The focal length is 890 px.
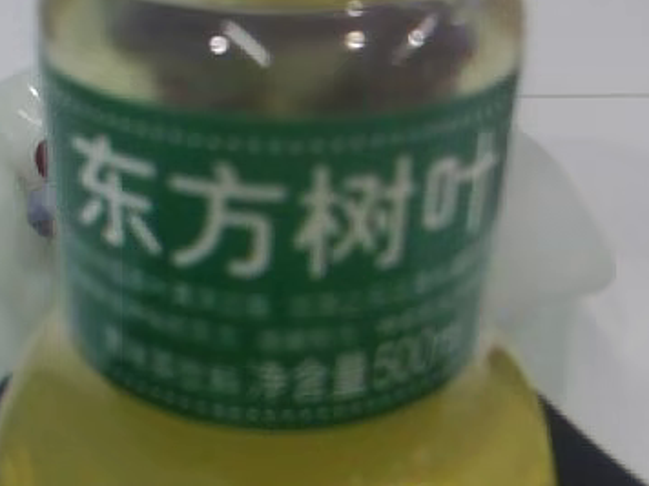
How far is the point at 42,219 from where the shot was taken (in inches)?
11.02

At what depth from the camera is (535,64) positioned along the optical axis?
509mm

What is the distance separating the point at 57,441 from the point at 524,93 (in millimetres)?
407

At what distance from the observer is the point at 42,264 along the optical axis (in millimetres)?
288

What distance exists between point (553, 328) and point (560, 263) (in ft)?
0.190

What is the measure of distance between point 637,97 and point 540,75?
0.050 metres

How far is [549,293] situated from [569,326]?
0.226 ft

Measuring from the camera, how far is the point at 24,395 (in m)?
0.105

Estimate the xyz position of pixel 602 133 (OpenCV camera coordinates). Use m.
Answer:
(0.137, -0.055, 0.457)

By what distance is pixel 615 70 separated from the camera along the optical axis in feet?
1.689

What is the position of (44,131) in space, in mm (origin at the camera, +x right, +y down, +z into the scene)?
(-101, -40, 317)

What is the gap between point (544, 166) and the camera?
0.318 meters

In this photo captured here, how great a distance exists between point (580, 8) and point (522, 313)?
371 mm

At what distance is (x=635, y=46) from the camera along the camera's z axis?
1.788 feet

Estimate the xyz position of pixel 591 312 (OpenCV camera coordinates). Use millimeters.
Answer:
(98, 25, 346)

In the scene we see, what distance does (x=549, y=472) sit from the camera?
0.307ft

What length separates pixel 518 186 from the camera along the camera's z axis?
317 millimetres
